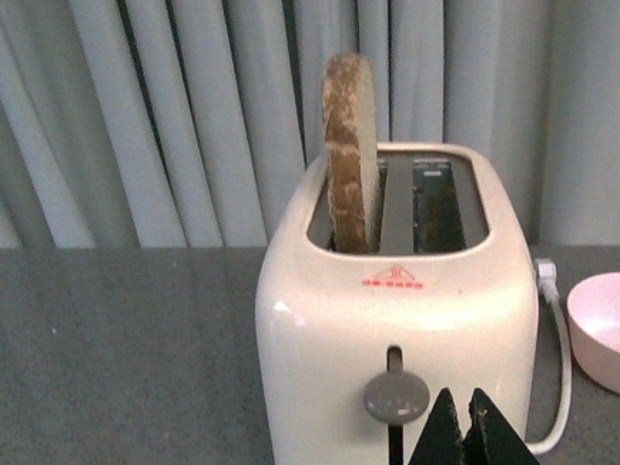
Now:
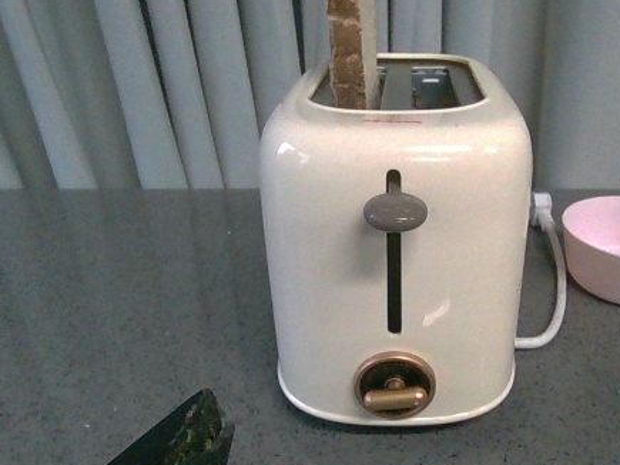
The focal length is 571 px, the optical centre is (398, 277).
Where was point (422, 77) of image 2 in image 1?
[424, 170]
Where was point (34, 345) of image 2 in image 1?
[31, 450]
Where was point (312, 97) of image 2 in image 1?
[310, 227]
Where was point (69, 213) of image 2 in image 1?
[66, 280]
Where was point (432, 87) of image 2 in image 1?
[434, 180]
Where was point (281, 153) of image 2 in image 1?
[277, 310]
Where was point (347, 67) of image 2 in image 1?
[345, 195]
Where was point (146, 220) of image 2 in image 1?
[144, 289]
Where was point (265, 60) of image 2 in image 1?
[263, 125]
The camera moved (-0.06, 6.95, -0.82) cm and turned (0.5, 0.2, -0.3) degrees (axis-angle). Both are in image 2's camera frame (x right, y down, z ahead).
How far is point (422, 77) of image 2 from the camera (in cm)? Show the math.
Match in image 1: (424, 170)
Lens distortion: small
Without the rotation = (424, 170) rotated by (-0.5, -0.2, 0.3) degrees = (423, 175)
Parallax in y = 175 − 77 = 98 px
Pixels from centre = 175 − 277 = -102 px
Depth = (focal length × move down − pixels from centre × move ahead) ÷ parallax = (571 × 6.95 − (-102) × (-0.82)) ÷ 98 = (3968.45 − 83.64) ÷ 98 = 3884.81 ÷ 98 = 39.6 cm
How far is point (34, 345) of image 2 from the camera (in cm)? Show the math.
Match in image 1: (31, 450)
Lens distortion: small
Without the rotation = (31, 450) rotated by (-0.5, -0.2, 0.3) degrees = (26, 454)
Parallax in y = 454 − 345 = 109 px
Pixels from centre = 454 − 277 = 177 px
Depth = (focal length × move down − pixels from centre × move ahead) ÷ parallax = (571 × 6.95 − 177 × (-0.82)) ÷ 109 = (3968.45 − (-145.14)) ÷ 109 = 4113.59 ÷ 109 = 37.7 cm
